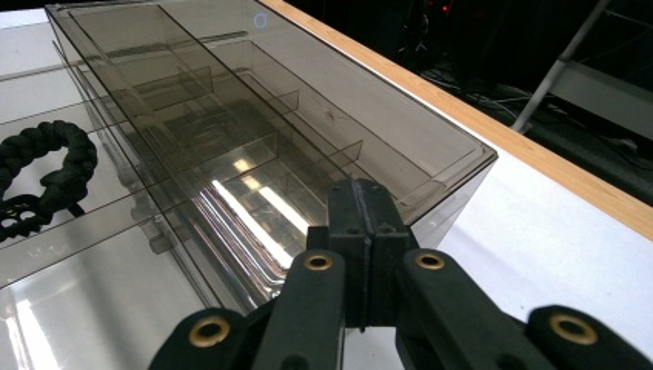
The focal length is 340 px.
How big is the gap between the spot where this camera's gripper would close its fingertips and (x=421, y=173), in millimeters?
103

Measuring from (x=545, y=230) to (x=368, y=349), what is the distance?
0.619ft

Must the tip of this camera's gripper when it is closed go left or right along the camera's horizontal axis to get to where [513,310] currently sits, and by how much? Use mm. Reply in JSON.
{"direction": "right", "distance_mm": 116}

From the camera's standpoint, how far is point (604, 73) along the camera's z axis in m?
1.342

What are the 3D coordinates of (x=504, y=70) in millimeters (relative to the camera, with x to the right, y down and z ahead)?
(979, -632, 1814)

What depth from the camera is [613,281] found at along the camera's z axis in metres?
0.249

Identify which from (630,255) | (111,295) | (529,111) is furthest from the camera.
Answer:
(529,111)

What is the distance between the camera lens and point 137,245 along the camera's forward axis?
0.210 metres

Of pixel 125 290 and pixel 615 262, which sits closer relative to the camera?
pixel 125 290

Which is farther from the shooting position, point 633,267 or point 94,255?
point 633,267

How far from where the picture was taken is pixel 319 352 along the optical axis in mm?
50

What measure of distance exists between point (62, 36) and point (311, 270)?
0.220 metres

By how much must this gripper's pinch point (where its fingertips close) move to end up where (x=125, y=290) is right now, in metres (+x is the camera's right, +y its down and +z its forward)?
(-0.124, 0.052, 0.079)

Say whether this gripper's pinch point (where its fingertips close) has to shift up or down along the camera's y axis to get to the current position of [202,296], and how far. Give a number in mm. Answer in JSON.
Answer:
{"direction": "down", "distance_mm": 55}

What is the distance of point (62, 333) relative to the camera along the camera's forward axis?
17.2cm

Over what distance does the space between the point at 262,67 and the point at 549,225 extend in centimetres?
27.7

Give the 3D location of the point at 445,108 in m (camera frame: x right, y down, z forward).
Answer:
(0.150, -0.096, 0.413)

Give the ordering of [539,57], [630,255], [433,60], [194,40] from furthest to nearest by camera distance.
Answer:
[433,60] > [539,57] > [630,255] > [194,40]

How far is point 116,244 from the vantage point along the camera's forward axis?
210 millimetres

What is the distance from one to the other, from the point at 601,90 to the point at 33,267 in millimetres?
1769

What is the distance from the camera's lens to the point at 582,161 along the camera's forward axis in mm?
1549

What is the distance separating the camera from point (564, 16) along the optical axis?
1543mm

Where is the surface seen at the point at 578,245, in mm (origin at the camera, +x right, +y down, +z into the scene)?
(205, 49, 269)

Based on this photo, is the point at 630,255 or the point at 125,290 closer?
the point at 125,290

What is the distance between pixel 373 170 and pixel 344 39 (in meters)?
0.364

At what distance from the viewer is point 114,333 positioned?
0.175 meters

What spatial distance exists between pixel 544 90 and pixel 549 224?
142.7cm
